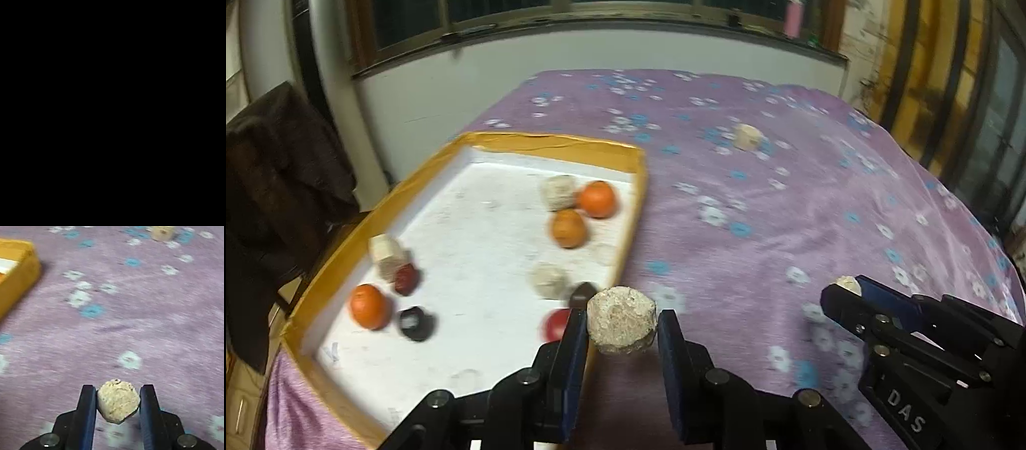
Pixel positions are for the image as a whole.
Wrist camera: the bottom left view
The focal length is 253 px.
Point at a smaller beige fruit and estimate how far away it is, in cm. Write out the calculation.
Location: (119, 402)
Edge pixels: (104, 382), (129, 417)
Apparent size = √((129 − 104)² + (417 − 382)²) = 43 px
Actual size ≈ 2.1 cm
Distance from the camera = focal length × actual size / apparent size = 253 × 2.1 / 43 = 12.4 cm
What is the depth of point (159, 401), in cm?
17.2
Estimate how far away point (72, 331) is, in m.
0.227
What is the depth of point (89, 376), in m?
0.192
